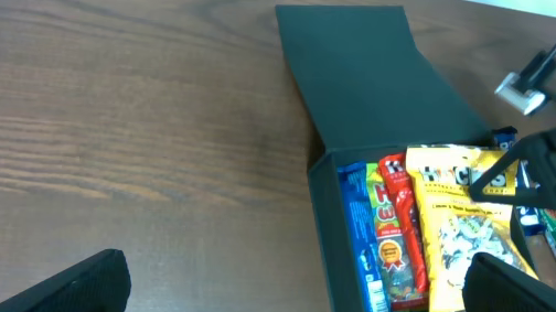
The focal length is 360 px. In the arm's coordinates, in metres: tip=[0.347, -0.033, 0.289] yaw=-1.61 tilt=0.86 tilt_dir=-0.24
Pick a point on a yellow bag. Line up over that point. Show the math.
Yellow bag: at (463, 225)
Spot straight below the gripper: (225, 280)
Error right in the picture ≈ 0.226 m
Error up in the picture ≈ 0.053 m
Picture right, in the arm's axes = (cos(yaw), sin(yaw)) = (cos(-1.61), sin(-1.61)) = (-0.039, -0.999)
Picture up, in the arm's axes = (-sin(yaw), cos(yaw)) = (0.999, -0.039)
Move = error right * picture right + error up * picture up = 0.226 * (-0.039, -0.999) + 0.053 * (0.999, -0.039) = (0.044, -0.228) m
Target = tip + move = (0.347, -0.033) + (0.044, -0.228) = (0.391, -0.261) m
Length of the move = sqrt(0.044^2 + (-0.228)^2) = 0.232 m
Lined up to begin with (within 0.02 m)? 0.232 >= 0.02, so no
